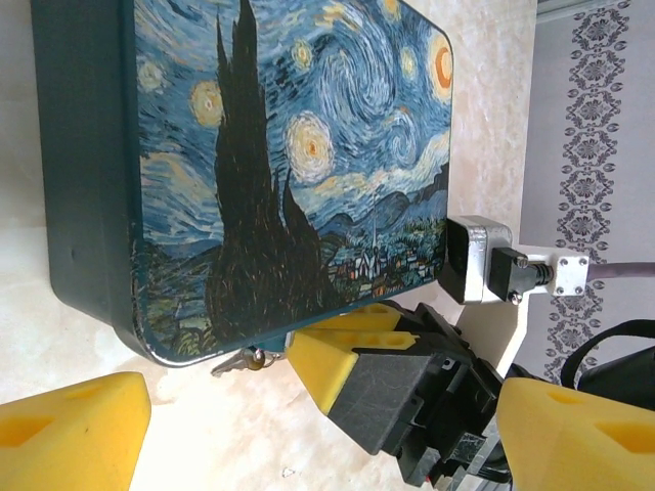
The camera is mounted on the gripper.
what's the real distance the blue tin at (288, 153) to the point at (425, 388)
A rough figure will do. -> about 136 mm
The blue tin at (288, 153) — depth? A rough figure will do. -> about 127 mm
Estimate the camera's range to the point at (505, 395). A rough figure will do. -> about 92 mm
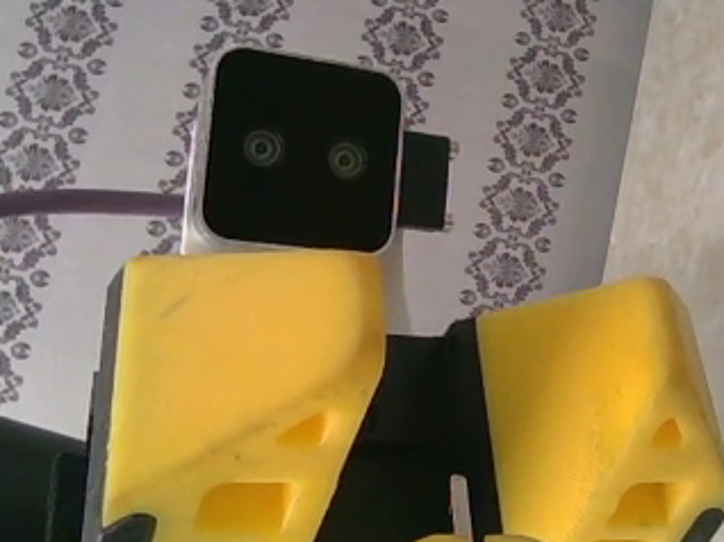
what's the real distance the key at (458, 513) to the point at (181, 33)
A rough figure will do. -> about 678 mm
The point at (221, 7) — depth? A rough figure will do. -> about 782 mm
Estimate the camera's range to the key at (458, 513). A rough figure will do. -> about 171 mm
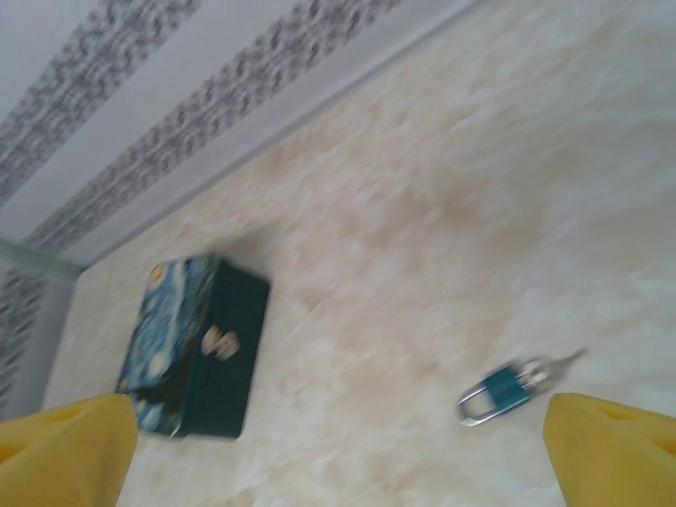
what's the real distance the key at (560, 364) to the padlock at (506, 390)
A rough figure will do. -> about 37 mm
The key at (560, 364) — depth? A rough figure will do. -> about 262 mm
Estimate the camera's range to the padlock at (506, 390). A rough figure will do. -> about 267 mm
